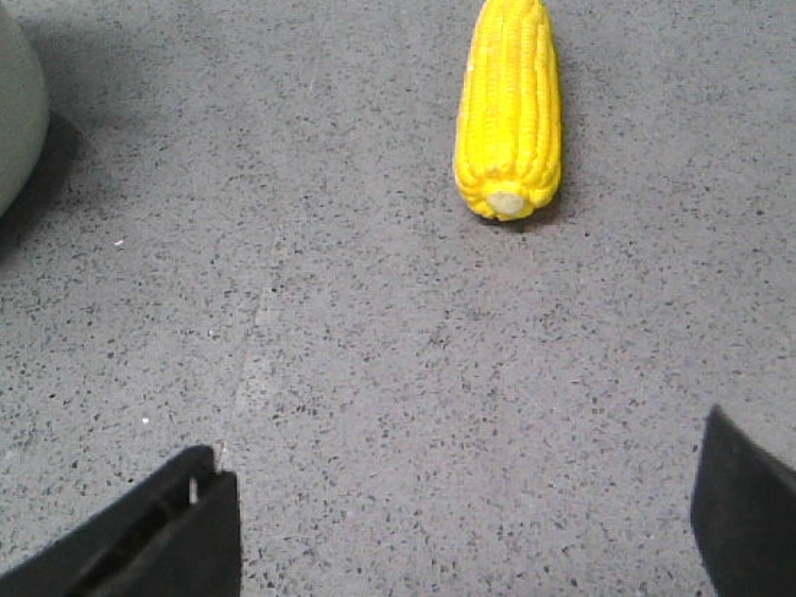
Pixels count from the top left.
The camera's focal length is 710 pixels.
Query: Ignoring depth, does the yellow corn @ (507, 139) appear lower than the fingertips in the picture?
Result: Nope.
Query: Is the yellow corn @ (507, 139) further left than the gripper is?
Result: Nope.
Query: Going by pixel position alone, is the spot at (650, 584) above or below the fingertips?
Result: Below.
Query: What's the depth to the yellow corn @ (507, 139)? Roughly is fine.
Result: 32 cm.
